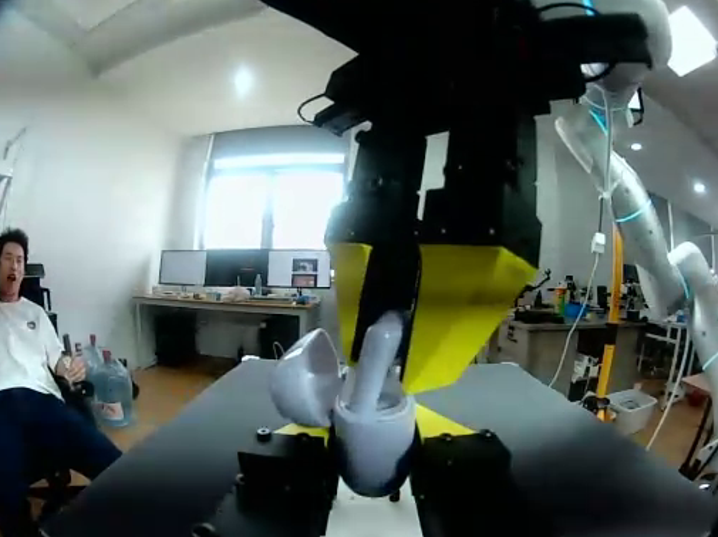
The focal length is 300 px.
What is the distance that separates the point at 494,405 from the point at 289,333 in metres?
2.01

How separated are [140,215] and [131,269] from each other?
52.0 centimetres

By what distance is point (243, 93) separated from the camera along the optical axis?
2.25 m

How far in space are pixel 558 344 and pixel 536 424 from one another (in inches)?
50.93

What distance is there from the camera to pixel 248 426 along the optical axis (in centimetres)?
35.4

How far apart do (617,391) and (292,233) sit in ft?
10.46

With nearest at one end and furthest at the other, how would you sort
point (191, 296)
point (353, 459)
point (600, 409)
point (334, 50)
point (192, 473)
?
point (353, 459) → point (192, 473) → point (600, 409) → point (334, 50) → point (191, 296)

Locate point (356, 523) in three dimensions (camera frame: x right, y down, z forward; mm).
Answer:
(-5, 212, 183)

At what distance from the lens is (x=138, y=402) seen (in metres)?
1.55

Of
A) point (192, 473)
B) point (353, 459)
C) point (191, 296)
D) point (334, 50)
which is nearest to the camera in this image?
point (353, 459)

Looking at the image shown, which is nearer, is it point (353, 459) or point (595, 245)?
point (353, 459)

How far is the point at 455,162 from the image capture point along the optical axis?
0.209 feet

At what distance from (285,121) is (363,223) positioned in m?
3.22

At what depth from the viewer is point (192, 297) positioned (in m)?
2.26

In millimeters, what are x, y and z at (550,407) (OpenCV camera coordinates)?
(335, 236, 402)

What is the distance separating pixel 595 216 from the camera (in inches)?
102.82

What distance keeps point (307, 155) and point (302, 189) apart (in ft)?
1.22

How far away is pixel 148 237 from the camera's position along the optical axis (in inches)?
95.21

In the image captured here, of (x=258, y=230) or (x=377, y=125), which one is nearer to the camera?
(x=377, y=125)

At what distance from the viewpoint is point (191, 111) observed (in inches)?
93.11

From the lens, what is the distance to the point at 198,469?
23.8 cm

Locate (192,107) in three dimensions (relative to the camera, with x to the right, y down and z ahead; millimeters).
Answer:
(-1638, -1616, 2302)

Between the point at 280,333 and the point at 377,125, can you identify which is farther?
the point at 280,333
